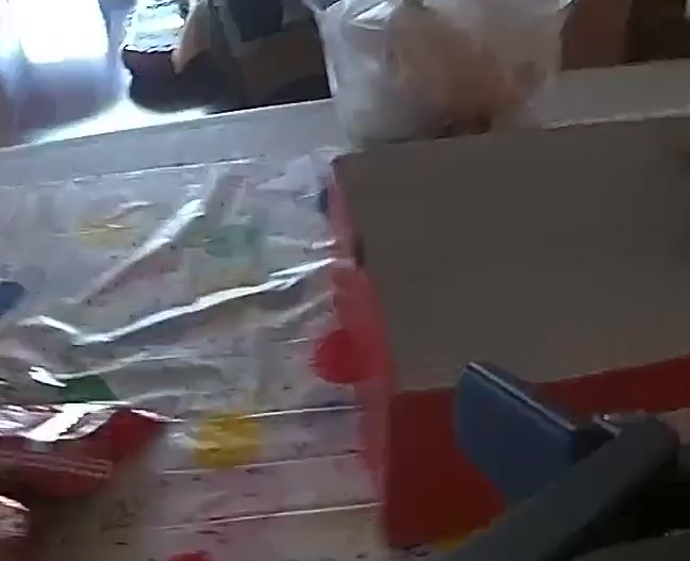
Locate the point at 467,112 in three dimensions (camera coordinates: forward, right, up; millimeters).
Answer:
(628, 101, 133)

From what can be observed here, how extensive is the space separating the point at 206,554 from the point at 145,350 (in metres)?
0.170

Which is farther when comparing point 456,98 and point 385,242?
point 456,98

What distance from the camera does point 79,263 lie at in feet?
1.944

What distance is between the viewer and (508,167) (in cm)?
51.3

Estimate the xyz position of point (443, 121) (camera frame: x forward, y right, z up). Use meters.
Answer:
(0.651, 0.084, 0.130)

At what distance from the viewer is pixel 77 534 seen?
0.380 m

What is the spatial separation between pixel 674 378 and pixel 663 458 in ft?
0.911

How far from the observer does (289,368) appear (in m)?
0.490

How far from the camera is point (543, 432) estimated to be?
0.099 metres

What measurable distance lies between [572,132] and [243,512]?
0.314m

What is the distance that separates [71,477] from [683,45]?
0.908 metres

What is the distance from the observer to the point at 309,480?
0.414 m

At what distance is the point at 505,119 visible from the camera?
0.635 meters

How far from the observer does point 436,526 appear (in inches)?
14.84

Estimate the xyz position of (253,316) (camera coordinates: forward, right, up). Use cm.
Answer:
(53.3, -6.1, -2.4)

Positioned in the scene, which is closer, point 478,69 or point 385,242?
point 385,242

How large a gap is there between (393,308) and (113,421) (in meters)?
0.202

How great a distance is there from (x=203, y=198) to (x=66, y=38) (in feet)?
11.218

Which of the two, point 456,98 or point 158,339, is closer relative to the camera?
point 158,339

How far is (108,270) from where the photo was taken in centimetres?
58.4
